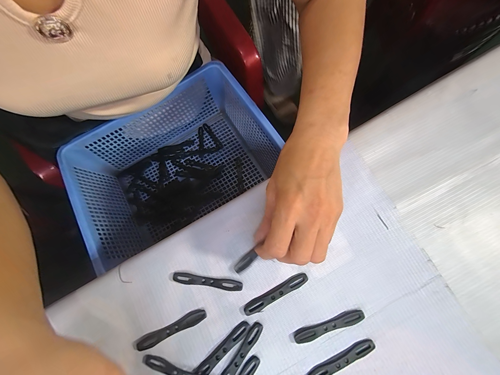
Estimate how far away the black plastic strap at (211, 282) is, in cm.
21.1
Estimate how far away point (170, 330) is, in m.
0.201
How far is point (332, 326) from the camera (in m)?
0.198
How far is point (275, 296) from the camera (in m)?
0.204
